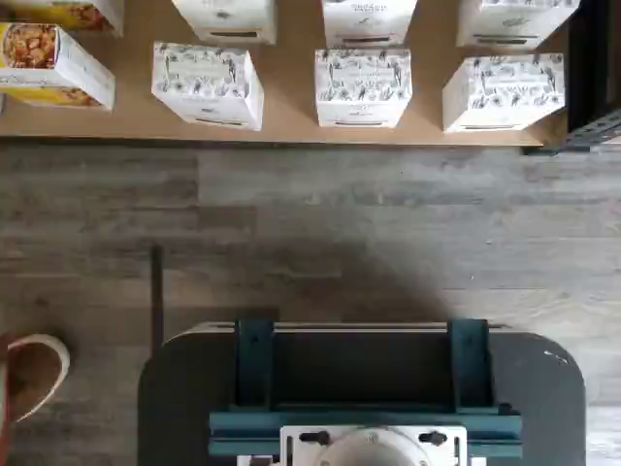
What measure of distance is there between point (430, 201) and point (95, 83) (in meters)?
0.56

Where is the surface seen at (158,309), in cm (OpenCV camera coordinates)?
(-27.5, 11.3, 100.7)

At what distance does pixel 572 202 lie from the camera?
3.247ft

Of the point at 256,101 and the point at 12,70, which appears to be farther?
the point at 256,101

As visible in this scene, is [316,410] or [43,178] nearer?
[316,410]

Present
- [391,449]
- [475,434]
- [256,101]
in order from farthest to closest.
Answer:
[256,101], [475,434], [391,449]

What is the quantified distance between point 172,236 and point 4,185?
0.30 meters

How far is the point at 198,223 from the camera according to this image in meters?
1.01

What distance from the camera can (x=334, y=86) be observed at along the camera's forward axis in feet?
2.46

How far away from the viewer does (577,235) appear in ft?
3.24

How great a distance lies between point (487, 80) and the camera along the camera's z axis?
74.5cm

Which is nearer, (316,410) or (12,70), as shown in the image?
(316,410)

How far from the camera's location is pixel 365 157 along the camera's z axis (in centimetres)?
100.2

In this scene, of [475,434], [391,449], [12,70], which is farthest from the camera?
[12,70]

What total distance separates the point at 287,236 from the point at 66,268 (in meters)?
0.38

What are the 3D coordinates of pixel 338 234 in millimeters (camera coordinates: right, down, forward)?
(33, -16, 1000)

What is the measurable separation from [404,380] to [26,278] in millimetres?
705

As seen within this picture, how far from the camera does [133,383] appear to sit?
1.01m

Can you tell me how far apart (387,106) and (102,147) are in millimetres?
523

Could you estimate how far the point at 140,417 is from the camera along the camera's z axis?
66.5 centimetres

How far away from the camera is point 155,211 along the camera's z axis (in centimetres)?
101.0

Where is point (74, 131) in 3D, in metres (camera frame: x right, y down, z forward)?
(-0.392, -0.179, 0.945)

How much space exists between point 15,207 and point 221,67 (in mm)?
507
